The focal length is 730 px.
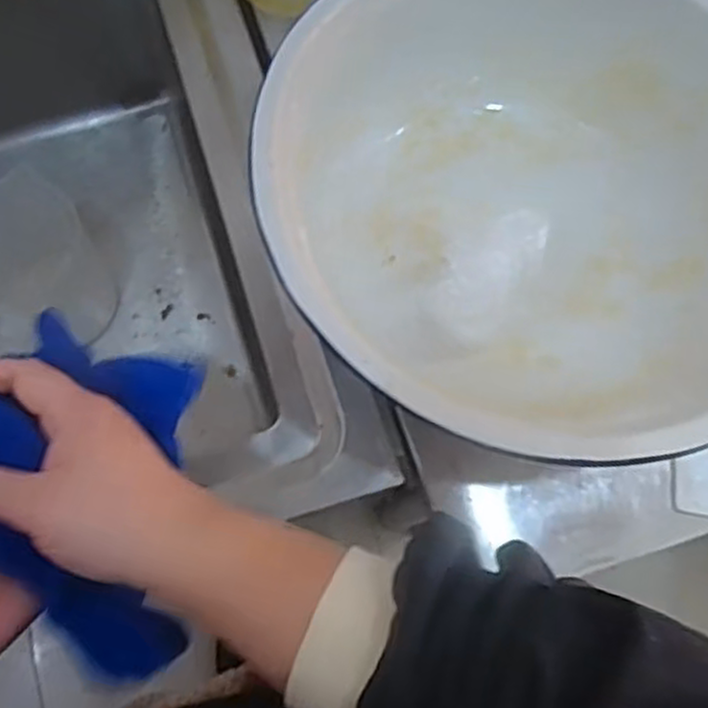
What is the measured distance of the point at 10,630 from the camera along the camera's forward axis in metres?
0.355

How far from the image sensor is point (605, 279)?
646 mm

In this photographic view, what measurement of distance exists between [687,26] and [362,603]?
499 mm

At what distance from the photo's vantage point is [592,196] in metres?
0.643

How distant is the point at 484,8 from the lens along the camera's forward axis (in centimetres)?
59.1

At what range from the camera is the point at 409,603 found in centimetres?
28.9

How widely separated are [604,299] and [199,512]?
0.444m

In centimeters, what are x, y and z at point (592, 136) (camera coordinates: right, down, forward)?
(20.2, -18.7, 62.8)

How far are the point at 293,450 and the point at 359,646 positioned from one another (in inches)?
11.91

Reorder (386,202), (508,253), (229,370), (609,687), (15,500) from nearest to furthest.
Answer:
(609,687) → (15,500) → (508,253) → (386,202) → (229,370)

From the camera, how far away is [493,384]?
57.6 cm

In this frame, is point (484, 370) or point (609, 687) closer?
point (609, 687)

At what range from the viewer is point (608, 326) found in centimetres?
62.3

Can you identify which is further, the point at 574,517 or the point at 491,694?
the point at 574,517

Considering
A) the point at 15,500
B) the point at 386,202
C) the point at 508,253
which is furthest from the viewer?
the point at 386,202

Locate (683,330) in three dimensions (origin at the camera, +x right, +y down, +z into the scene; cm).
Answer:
(24.5, -2.1, 57.8)

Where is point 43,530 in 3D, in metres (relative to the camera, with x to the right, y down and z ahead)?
(-0.132, 0.074, 0.315)

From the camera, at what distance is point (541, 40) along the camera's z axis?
1.981 feet

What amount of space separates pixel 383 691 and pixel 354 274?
365 mm

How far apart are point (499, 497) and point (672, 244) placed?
0.247 metres

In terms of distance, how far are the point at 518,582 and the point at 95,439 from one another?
0.186m

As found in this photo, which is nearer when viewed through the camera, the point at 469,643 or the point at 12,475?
the point at 469,643

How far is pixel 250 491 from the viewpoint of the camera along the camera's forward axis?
57.2cm
